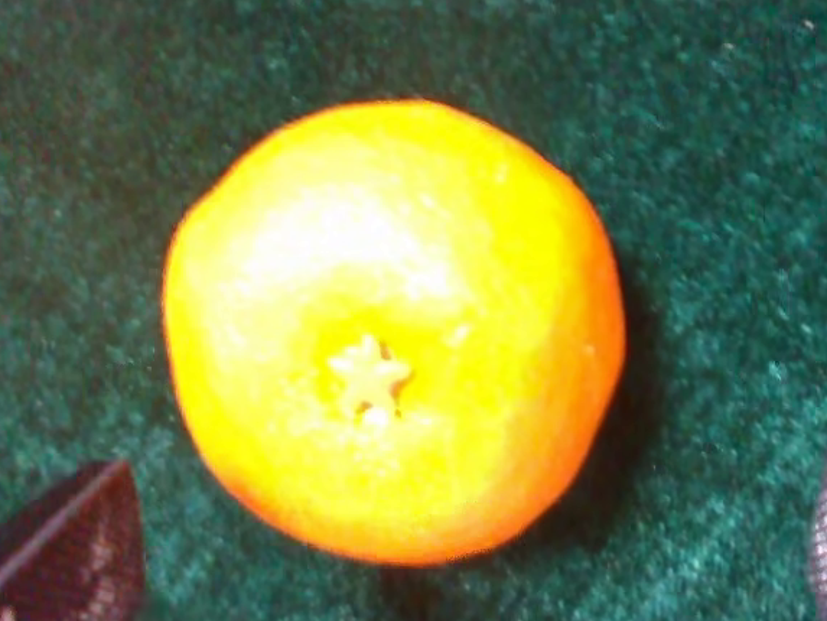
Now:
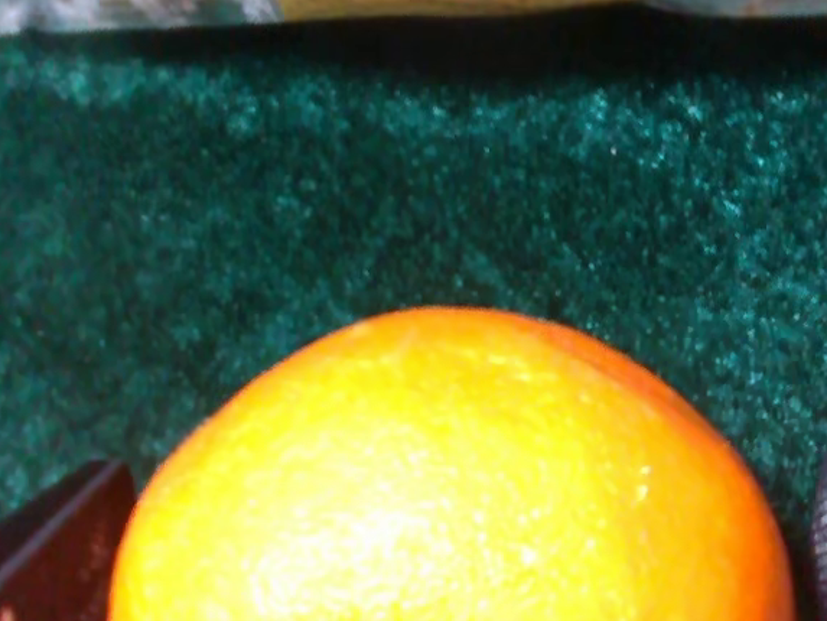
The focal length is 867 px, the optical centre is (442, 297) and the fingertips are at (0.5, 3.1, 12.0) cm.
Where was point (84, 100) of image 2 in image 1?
out of view
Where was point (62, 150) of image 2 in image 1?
[116, 31]
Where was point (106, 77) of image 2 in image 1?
out of view
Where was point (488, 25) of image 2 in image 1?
out of view
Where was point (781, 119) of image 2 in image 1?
out of view
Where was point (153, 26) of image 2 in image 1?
out of view
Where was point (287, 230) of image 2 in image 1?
[279, 84]
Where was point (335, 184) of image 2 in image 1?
[313, 47]
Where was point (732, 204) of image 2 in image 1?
[592, 50]
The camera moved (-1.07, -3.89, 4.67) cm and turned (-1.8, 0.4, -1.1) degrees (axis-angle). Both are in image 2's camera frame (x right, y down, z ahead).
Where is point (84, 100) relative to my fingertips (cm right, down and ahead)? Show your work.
Match in image 1: out of view, so can't triangulate
Estimated depth: about 12.6 cm
Right of the camera = (x - centre x) * depth / focal length = (84 - 442) * 12.6 / 867 = -5.2 cm
Down from the camera = (y - centre y) * depth / focal length = (100 - 297) * 12.6 / 867 = -2.9 cm
Offset = (right, down, depth) - fingertips = (-5.2, -2.9, 12.6) - (0.5, 3.1, 12.0) = (-5.7, -6.0, 0.6) cm
Would the fingertips close on that exact spot? no
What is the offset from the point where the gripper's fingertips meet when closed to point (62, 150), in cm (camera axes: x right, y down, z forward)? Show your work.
Match in image 1: (116, 31)
Lens distortion: small
Without the rotation = (116, 31) rotated by (1.8, -0.4, 1.1) degrees = (111, -6)
Parallax in y = -6 - 150 = -156 px
Pixels from centre = -6 - 297 = -303 px
Depth = (focal length * move down - pixels from centre * move ahead) / parallax = (867 * (-3.89) - (-303) * 4.67) / (-156) = (-3372.63 - (-1415.01)) / (-156) = -1957.62 / (-156) = 12.5 cm
Right of the camera = (x - centre x) * depth / focal length = (62 - 442) * 12.5 / 867 = -5.5 cm
Down from the camera = (y - centre y) * depth / focal length = (150 - 297) * 12.5 / 867 = -2.1 cm
Offset = (right, down, depth) - fingertips = (-5.5, -2.1, 12.5) - (0.5, 3.1, 12.0) = (-6.0, -5.2, 0.5) cm
Would the fingertips close on that exact spot? no
